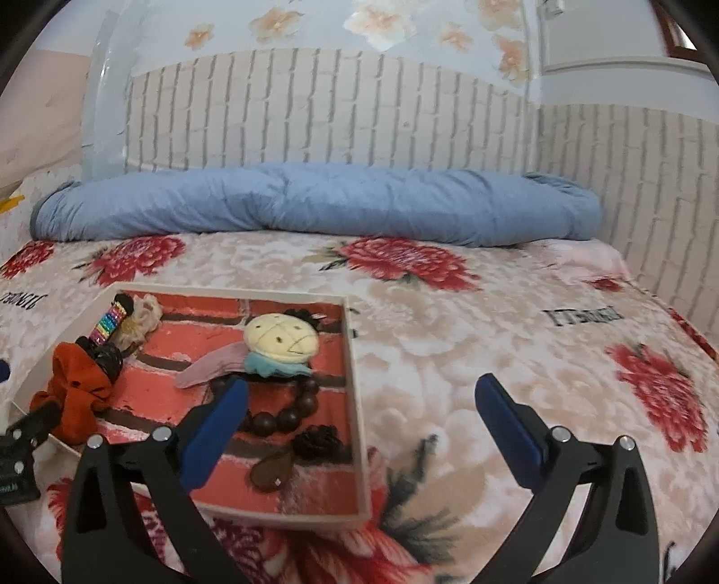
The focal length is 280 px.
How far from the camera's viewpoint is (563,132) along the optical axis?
0.78 metres

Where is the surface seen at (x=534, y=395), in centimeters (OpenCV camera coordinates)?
(17.4, 10.1, 22.4)

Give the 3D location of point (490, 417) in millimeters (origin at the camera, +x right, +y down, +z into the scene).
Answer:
(51, 48, 92)

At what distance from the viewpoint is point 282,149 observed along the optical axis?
2.906 ft

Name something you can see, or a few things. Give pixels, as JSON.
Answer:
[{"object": "bead bracelet", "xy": [279, 416]}]

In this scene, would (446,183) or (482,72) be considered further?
(482,72)

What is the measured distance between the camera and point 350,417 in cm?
19.8

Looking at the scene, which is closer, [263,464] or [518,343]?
[263,464]

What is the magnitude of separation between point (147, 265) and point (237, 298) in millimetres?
284

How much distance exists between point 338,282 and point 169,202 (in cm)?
49.0

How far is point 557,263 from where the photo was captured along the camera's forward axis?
58.3cm

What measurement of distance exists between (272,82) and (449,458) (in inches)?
44.44

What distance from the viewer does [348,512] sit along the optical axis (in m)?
0.13

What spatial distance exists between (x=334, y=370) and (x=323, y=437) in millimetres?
84

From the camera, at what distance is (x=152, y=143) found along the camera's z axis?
2.463ft

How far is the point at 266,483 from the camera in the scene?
0.14 meters

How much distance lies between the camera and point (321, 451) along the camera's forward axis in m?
0.17

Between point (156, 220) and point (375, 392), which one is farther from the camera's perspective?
point (156, 220)
